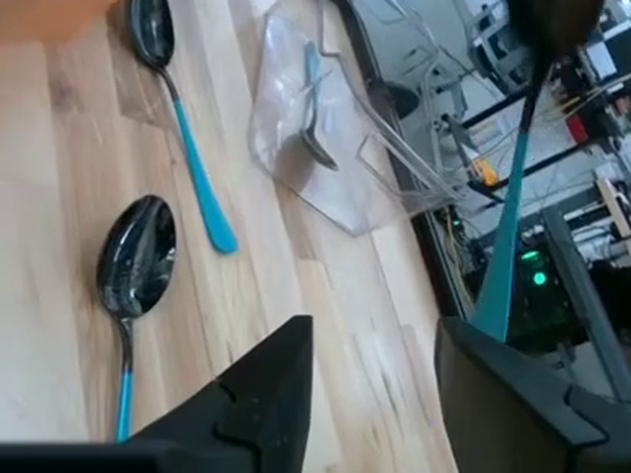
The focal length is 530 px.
Suppose a coordinate system puts the blue handle at pixel (222, 237) at a higher x than the teal handle at pixel (127, 374). Toward which image side, right or left, does x increase?
Right
For an observer opposite the camera and looking at it, does the teal handle at pixel (127, 374) appear to the right of the blue handle at pixel (222, 237)?
Yes
If a horizontal line swept down the image from its top edge, which would it touch first, the blue handle at pixel (222, 237) or the teal handle at pixel (127, 374)?
The blue handle
Suppose the image is a map with north at the top. Is the spoon at pixel (139, 251) north of the teal handle at pixel (127, 374)?
Yes
